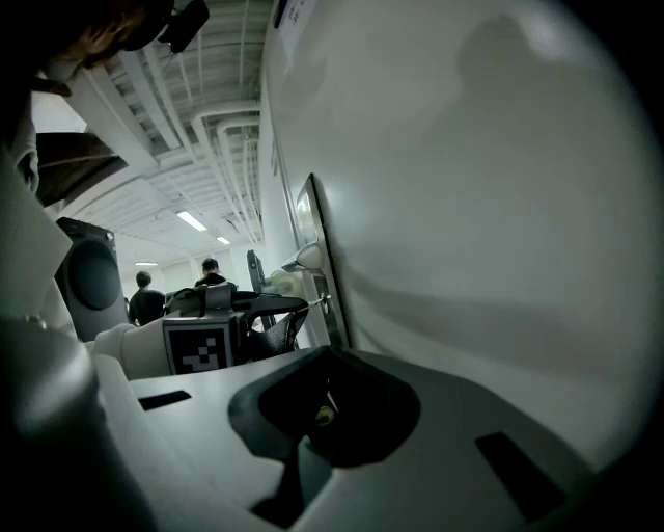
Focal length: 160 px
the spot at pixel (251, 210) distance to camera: 2.788m
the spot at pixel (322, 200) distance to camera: 0.210m
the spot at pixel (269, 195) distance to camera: 1.031m
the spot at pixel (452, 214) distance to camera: 0.072m
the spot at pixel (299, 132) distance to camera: 0.216m
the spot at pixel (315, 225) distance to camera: 0.226m
